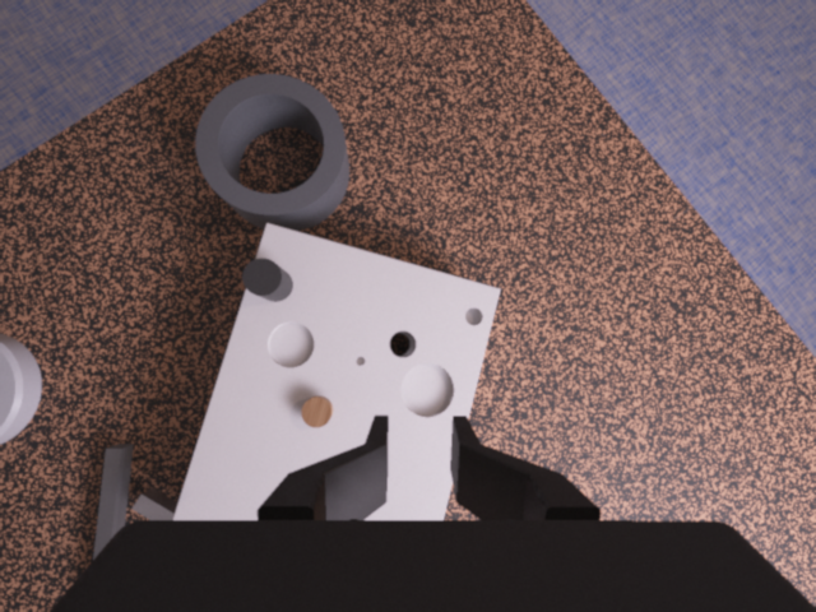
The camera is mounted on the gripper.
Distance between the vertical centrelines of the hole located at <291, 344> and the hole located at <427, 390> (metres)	0.099
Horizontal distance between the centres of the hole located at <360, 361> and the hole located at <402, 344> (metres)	0.032
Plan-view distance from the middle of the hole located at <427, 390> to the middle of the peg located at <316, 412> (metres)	0.076
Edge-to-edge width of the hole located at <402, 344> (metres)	0.019
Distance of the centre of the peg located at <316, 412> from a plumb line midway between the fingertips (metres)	0.055
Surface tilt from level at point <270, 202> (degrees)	0
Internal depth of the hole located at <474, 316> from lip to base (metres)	0.008
